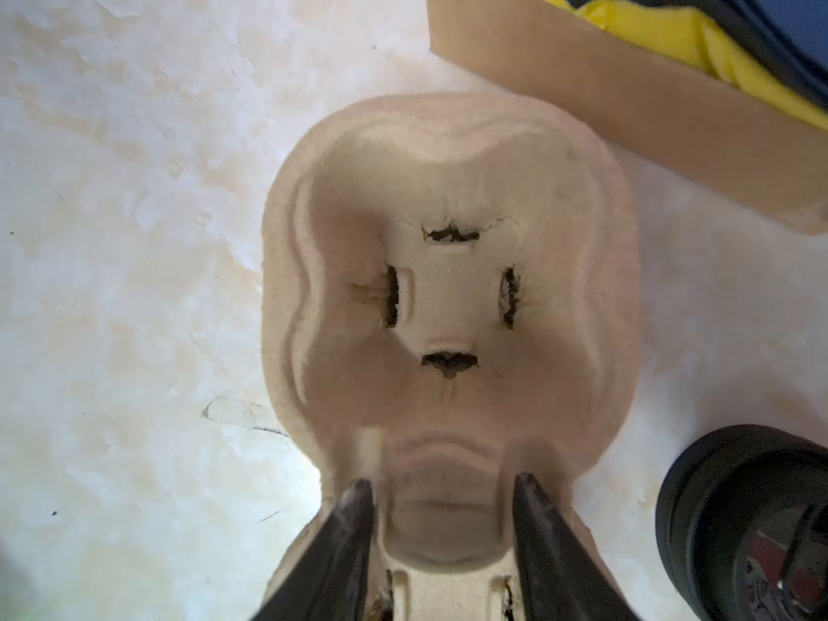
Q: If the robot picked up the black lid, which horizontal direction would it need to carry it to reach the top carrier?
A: left
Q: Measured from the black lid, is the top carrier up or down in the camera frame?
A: up
